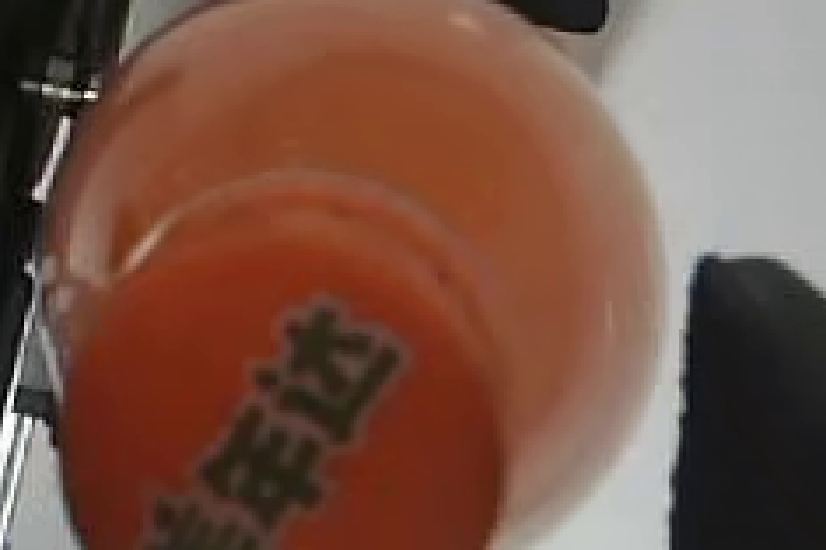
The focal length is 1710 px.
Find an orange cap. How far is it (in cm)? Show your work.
Position in the image: (281, 439)
Edge pixels: (64, 427), (498, 427)
Size in pixels = 498 - 64 = 434 px
Real size ~ 2.8 cm
Depth = focal length * real size / size in pixels = 1710 * 2.8 / 434 = 11.0 cm
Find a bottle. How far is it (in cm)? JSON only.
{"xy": [351, 236], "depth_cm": 11.2}
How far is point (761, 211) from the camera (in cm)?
33.4
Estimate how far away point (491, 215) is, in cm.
13.8
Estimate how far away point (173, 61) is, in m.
0.163
